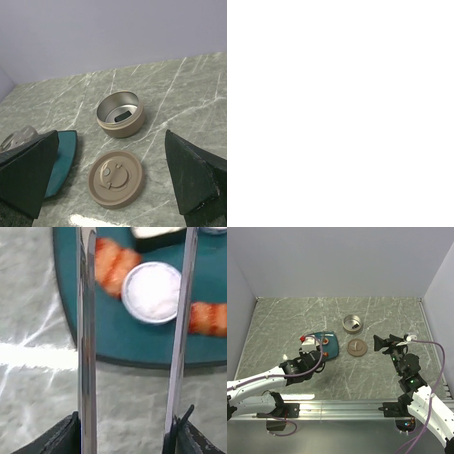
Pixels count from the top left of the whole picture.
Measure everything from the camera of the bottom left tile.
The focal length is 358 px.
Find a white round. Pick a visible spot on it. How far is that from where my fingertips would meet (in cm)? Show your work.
Where the fingertips would meet: at (127, 424), depth ~ 14.9 cm
White round: at (152, 292), depth ~ 23.1 cm
Forward = object depth - fingertip depth = 23.1 - 14.9 = 8.2 cm
Right of the fingertips ~ 1.3 cm
Down from the fingertips ~ -7.6 cm
Distance = sqrt(forward**2 + right**2 + down**2) = sqrt(8.2**2 + 1.3**2 + (-7.6)**2) = 11.3 cm
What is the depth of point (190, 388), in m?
0.262
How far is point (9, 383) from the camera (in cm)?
25.2
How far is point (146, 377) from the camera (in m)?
0.260
